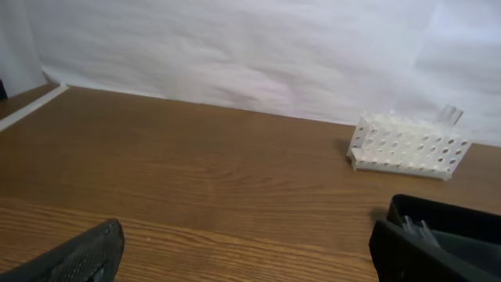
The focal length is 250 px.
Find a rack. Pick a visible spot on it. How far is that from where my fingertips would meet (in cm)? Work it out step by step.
Where the fingertips would meet: at (245, 235), depth ≈ 9.6 cm
Rack: at (408, 144), depth ≈ 43.5 cm
Ahead = object depth - fingertip depth = 43.5 - 9.6 = 33.9 cm
Right of the fingertips ≈ 28.2 cm
Down from the fingertips ≈ -3.1 cm
Straight-line distance = √(ahead² + right² + down²) = √(33.9² + 28.2² + (-3.1)²) = 44.2 cm
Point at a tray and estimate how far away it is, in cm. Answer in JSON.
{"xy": [446, 227], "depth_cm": 33.7}
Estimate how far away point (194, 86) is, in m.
0.631
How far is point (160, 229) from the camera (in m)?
0.305
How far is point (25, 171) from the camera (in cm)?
36.6
